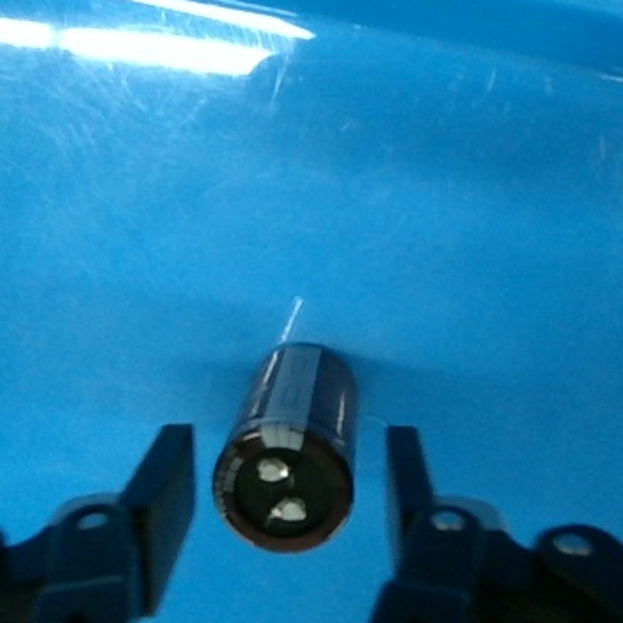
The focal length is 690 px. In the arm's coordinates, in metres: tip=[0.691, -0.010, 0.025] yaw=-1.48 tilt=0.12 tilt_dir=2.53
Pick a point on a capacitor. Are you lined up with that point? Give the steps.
Capacitor: at (291, 417)
Spot straight below the gripper: (287, 487)
Offset right in the image ≈ 0.004 m
Offset up in the image ≈ 0.026 m
Image right, in the arm's axes = (cos(yaw), sin(yaw)) = (cos(-1.48), sin(-1.48)) = (0.091, -0.996)
Image up, in the arm's axes = (-sin(yaw), cos(yaw)) = (0.996, 0.091)
Move = offset right × image right + offset up × image up = 0.004 × (0.091, -0.996) + 0.026 × (0.996, 0.091) = (0.026, -0.002) m
New position = tip + move = (0.691, -0.010) + (0.026, -0.002) = (0.717, -0.012) m
Length of the move = √(0.026² + (-0.002)²) = 0.026 m
Lined up (within 0.02 m)? 0.026 ≥ 0.02, so no
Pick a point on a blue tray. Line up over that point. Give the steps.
Blue tray: at (556, 238)
Spot straight below the gripper: (287, 487)
Offset right in the image ≈ 0.067 m
Offset up in the image ≈ 0.055 m
Image right, in the arm's axes = (cos(yaw), sin(yaw)) = (cos(-1.48), sin(-1.48)) = (0.091, -0.996)
Image up, in the arm's axes = (-sin(yaw), cos(yaw)) = (0.996, 0.091)
Move = offset right × image right + offset up × image up = 0.067 × (0.091, -0.996) + 0.055 × (0.996, 0.091) = (0.061, -0.062) m
New position = tip + move = (0.691, -0.010) + (0.061, -0.062) = (0.752, -0.072) m
Length of the move = √(0.061² + (-0.062)²) = 0.087 m
Lined up to begin with (within 0.02 m)? 0.087 ≥ 0.02, so no
